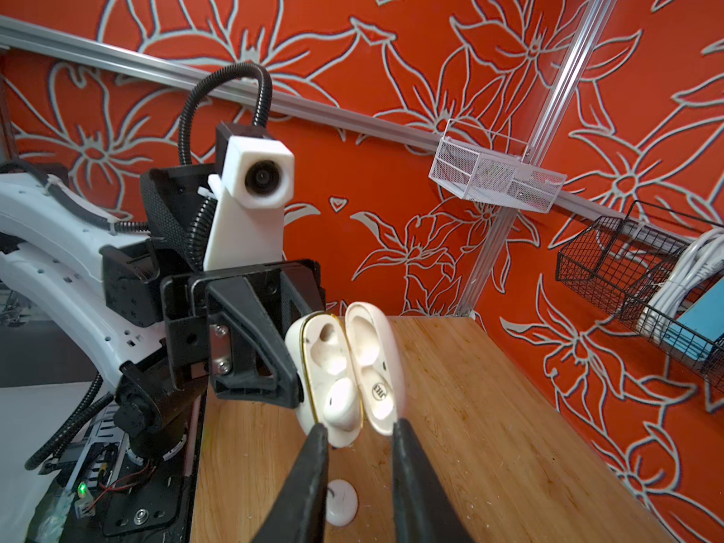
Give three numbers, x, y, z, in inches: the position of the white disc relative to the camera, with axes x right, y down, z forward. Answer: (-0.9, 11.6, 15.5)
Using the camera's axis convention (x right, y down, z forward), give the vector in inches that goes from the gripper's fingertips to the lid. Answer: (0.2, -0.4, 1.5)
